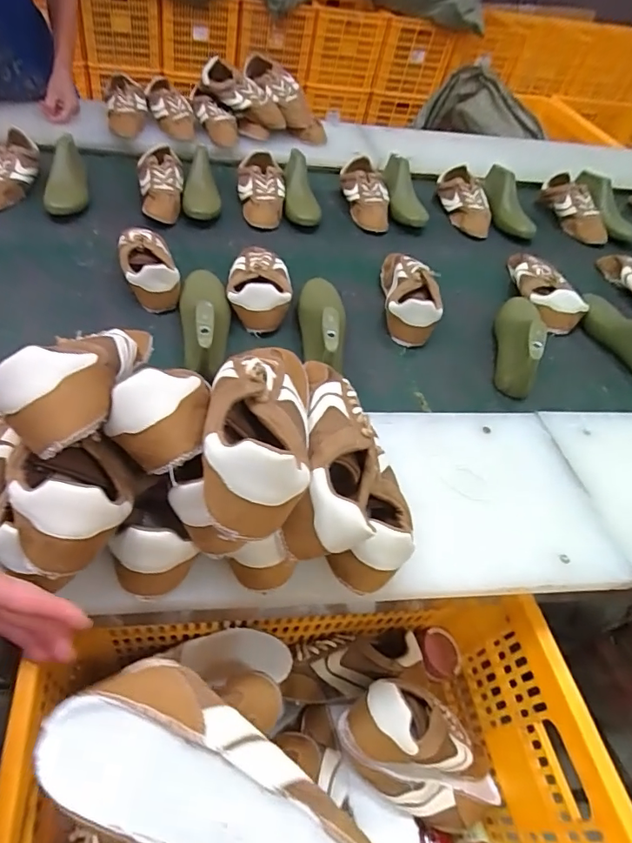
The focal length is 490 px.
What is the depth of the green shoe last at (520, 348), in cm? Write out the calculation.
Edges: (520, 297), (520, 400)
Physical size ≈ 17.6 cm
Apparent size = 400 - 297 = 103 px
Depth = focal length × physical size / apparent size = 490 × 17.6 / 103 = 83.7 cm
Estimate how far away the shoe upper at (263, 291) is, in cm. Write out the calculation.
Edges: (259, 247), (259, 334)
Physical size ≈ 15.3 cm
Apparent size = 334 - 247 = 87 px
Depth = focal length × physical size / apparent size = 490 × 15.3 / 87 = 86.2 cm
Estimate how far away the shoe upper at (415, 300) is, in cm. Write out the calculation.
Edges: (404, 254), (416, 347)
Physical size ≈ 17.3 cm
Apparent size = √((416 - 404)² + (347 - 254)²) = 94 px
Depth = focal length × physical size / apparent size = 490 × 17.3 / 94 = 90.2 cm
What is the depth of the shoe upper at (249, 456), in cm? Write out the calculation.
Edges: (257, 349), (255, 541)
Physical size ≈ 16.7 cm
Apparent size = √((257 - 255)² + (541 - 349)²) = 192 px
Depth = focal length × physical size / apparent size = 490 × 16.7 / 192 = 42.6 cm
